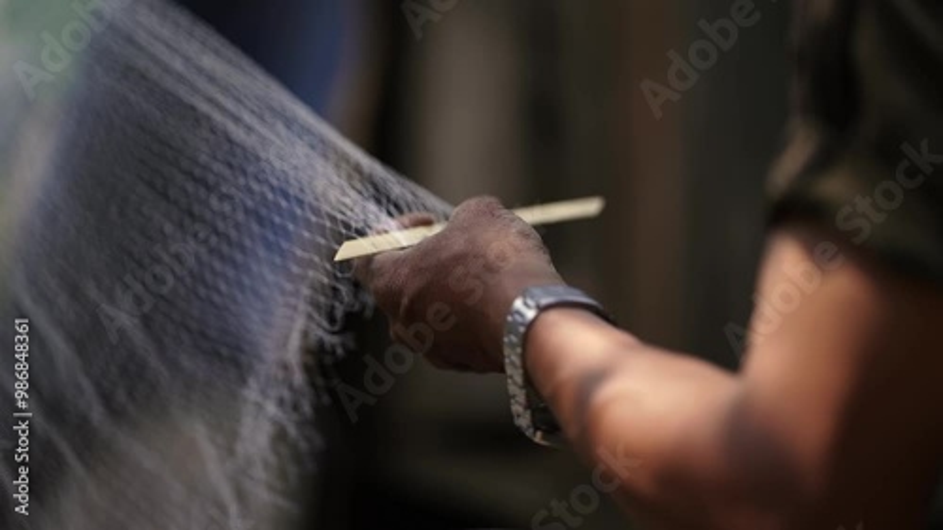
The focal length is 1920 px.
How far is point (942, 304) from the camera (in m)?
0.70
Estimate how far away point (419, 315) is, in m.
0.95
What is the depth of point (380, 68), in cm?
122.1
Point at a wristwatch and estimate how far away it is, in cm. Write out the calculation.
Location: (513, 357)
Edge pixels: (527, 434), (545, 285)
Size in the image = sqrt((545 - 527)^2 + (434 - 285)^2) = 150 px
Actual size: about 6.5 cm
Distance = focal length * actual size / size in the image = 1920 * 6.5 / 150 = 83.2 cm
